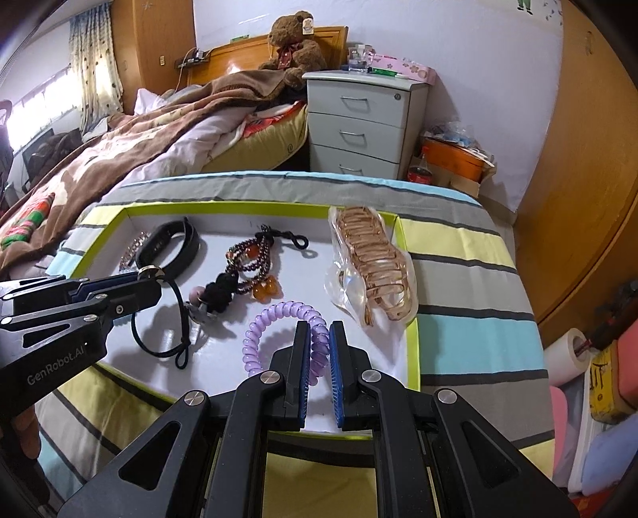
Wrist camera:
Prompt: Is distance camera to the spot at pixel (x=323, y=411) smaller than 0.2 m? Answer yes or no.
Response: Yes.

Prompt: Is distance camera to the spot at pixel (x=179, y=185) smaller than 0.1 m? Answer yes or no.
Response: No.

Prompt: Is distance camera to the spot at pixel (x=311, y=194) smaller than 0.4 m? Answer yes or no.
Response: Yes.

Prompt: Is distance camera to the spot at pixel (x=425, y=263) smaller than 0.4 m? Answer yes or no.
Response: Yes.

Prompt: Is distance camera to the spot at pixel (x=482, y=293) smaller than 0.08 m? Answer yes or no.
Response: No.

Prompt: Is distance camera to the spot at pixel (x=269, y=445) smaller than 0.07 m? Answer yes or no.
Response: No.

